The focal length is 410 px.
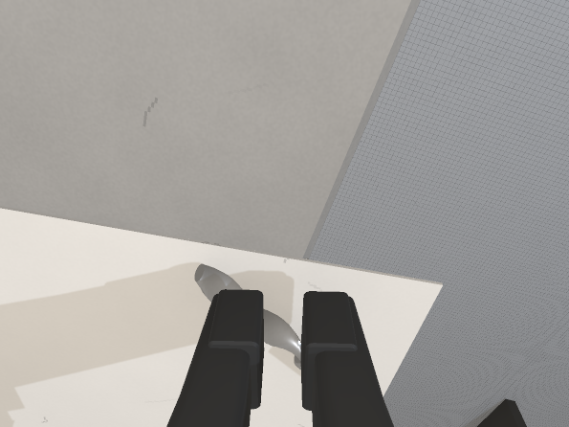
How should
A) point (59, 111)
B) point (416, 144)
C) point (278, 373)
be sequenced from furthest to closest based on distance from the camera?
point (416, 144), point (278, 373), point (59, 111)

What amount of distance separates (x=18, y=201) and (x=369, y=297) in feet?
0.288

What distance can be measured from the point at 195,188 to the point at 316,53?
0.038 meters

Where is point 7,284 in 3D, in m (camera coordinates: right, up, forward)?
(-0.074, -0.019, 0.108)

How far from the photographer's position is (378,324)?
0.109 m

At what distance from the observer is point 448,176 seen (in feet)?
2.895

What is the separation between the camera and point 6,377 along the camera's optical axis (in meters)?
0.131

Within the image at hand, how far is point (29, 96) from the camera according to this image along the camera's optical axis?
80mm

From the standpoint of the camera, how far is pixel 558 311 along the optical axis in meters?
1.081

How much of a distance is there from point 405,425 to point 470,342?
444 millimetres

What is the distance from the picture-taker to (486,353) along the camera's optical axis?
1.182 meters

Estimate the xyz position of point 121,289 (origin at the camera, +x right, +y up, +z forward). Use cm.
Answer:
(-4.3, -2.0, 10.7)

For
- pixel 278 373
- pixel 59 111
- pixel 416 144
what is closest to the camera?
pixel 59 111

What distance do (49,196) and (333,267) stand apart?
0.069 m

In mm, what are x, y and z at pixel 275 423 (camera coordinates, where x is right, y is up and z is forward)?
(-3, -71, 137)

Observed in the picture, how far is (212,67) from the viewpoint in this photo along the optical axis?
0.076 metres

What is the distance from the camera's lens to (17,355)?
0.407ft

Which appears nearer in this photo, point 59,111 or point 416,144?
point 59,111

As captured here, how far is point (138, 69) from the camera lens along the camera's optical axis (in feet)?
0.251

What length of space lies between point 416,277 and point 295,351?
997 millimetres

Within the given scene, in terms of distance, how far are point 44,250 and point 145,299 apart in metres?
0.028
